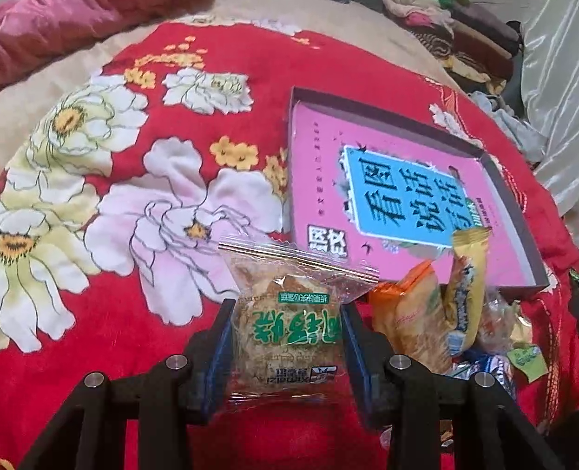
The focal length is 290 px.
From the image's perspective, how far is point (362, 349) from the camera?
81 millimetres

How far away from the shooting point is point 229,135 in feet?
0.792

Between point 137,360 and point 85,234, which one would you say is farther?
point 85,234

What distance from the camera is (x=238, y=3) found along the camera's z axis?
2.161 feet

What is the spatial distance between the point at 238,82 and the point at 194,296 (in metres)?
0.246

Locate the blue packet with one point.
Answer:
(495, 373)

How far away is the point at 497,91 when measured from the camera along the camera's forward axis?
1.286 m

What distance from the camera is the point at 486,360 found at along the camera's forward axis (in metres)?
0.179

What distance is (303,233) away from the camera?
0.213 meters

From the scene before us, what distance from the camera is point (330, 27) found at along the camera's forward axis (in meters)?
0.660

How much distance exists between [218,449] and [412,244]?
0.218 metres

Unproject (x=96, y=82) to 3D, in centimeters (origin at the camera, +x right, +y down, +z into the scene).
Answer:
(-21.4, -16.8, 23.2)

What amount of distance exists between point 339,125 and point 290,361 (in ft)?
0.922

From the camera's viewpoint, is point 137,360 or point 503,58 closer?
point 137,360

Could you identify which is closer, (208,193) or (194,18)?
(208,193)

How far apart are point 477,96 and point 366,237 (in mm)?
1652

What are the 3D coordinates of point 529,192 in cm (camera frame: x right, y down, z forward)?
(41.6, -7.3, 36.4)

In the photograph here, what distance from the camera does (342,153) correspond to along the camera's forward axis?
11.19 inches

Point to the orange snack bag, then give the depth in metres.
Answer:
(414, 324), 0.147 metres
